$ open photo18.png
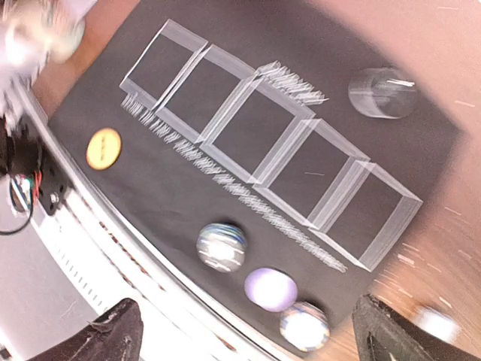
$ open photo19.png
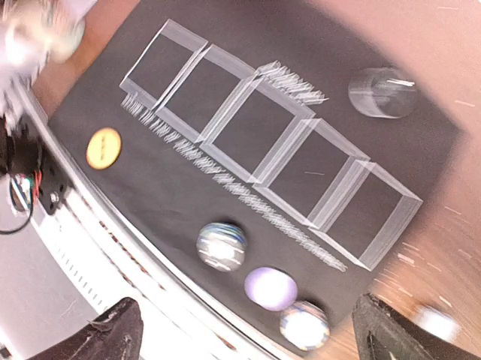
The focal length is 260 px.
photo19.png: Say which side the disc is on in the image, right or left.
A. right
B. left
B
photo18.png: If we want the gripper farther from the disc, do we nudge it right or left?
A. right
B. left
A
